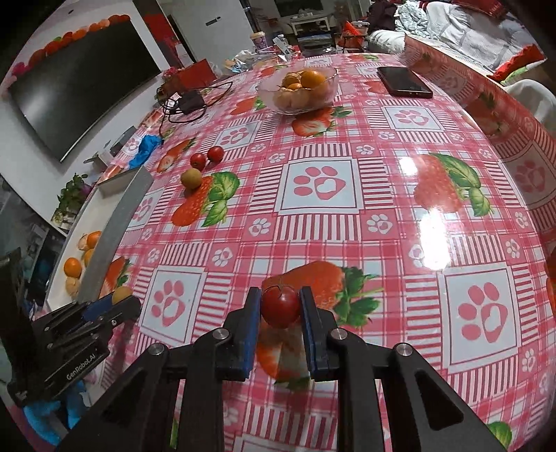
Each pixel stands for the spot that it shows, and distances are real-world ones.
Point column 331, row 349 and point column 407, row 166: distance? A rough figure will do. Reply in plain English.
The vector from point column 331, row 349 to point column 407, row 166 has a length of 18 centimetres.
Point column 234, row 291 and point column 213, row 67: distance? A rough figure will do. Reply in plain English.
The vector from point column 234, row 291 to point column 213, row 67 has a length of 339 centimetres.
Point column 185, row 182 and point column 261, row 179: distance? A rough figure will do. Reply in plain English.
The vector from point column 185, row 182 to point column 261, row 179 has a length of 10 centimetres.
Verify: point column 331, row 349 has smaller depth from the camera than point column 213, row 67. Return a boolean.
true
Depth reading at point column 291, row 52? A rough figure will do. Reply in plain English.
The camera's distance to point column 291, row 52 comes out to 76 centimetres.
Guess how far point column 185, row 182 is from the lens. A rough figure will do. Reply in plain English.
Point column 185, row 182 sits 23 centimetres from the camera.
